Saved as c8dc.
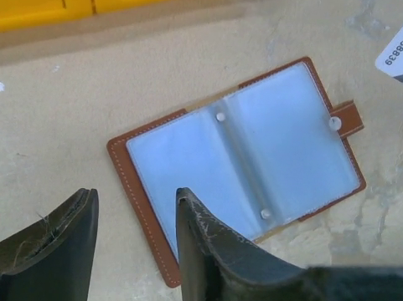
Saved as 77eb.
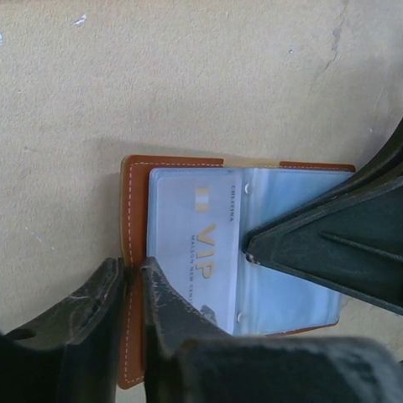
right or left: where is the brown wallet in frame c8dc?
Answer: right
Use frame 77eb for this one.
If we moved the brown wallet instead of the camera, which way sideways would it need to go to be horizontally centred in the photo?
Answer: right
